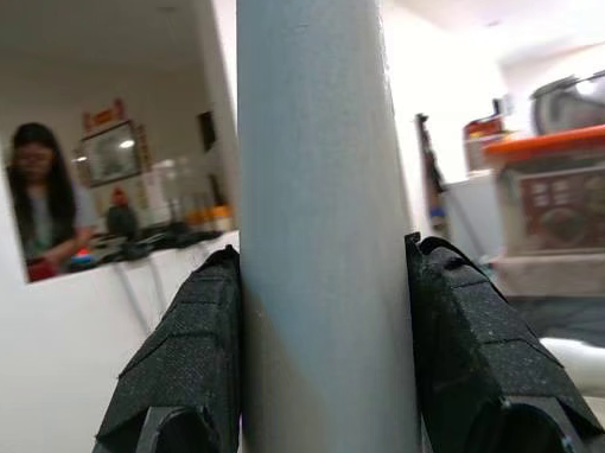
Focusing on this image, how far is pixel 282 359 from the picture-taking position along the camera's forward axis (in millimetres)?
81

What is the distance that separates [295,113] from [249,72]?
1.4cm

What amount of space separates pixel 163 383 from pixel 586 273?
115.8 centimetres

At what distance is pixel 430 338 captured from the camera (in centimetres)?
8.0

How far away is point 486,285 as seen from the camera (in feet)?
0.258

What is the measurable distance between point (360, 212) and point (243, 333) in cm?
2.9

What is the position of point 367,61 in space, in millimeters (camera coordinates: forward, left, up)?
(88, -12, 30)

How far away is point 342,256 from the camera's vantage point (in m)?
0.081

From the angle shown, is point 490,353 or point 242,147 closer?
point 490,353

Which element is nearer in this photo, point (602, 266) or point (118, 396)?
point (118, 396)

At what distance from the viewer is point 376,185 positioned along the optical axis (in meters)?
0.084

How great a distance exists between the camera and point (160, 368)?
0.064 m

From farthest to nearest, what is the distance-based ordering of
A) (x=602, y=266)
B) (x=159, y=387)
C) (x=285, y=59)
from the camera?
1. (x=602, y=266)
2. (x=285, y=59)
3. (x=159, y=387)

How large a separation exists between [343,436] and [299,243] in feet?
0.103

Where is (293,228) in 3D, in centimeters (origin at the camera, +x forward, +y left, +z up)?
(8.2, 0.2, 0.0)

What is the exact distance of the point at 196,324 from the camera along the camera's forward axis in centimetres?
7.2

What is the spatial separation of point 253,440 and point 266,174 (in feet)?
0.148

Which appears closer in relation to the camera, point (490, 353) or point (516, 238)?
point (490, 353)

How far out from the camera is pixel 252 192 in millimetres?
88

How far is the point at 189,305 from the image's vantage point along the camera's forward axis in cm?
7.8

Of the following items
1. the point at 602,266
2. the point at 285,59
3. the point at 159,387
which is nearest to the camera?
the point at 159,387

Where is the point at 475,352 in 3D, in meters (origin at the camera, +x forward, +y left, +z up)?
(0.066, -0.023, -0.017)

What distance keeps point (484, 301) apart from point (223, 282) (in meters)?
0.042
